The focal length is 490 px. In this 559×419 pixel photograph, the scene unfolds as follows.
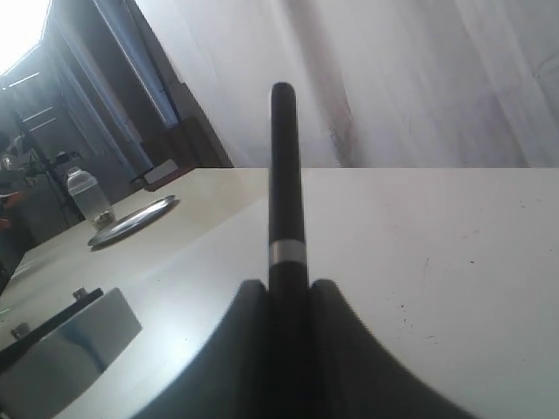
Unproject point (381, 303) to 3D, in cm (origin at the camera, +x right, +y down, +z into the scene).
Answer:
(7.7, 7.1, 37.5)

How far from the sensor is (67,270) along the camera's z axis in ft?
3.984

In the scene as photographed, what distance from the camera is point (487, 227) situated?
1.308ft

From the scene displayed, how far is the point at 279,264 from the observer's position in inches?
4.58

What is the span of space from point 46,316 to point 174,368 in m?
0.534

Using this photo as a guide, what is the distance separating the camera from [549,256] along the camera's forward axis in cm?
32.5

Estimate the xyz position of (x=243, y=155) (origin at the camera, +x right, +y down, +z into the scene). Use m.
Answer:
(-0.130, -0.194, 1.761)

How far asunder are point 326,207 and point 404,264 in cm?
25.1

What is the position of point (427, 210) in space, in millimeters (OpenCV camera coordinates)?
(145, 1, 484)

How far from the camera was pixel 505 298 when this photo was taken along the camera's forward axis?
1.015 feet

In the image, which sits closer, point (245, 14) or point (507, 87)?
point (507, 87)

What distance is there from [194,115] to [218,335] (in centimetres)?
216.6

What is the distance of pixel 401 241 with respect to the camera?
0.452 meters

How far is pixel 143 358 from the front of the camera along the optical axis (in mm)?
505

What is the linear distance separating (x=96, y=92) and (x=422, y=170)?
3433mm

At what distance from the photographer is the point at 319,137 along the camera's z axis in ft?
3.585

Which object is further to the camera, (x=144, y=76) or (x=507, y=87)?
(x=144, y=76)

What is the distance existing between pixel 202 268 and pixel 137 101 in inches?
115.48

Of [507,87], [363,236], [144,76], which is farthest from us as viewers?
[144,76]

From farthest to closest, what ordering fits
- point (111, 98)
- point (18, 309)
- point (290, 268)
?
point (111, 98) > point (18, 309) > point (290, 268)

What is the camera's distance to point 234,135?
1.725 meters

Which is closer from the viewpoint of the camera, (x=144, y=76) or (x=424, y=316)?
(x=424, y=316)

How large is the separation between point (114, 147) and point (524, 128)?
11.523 feet
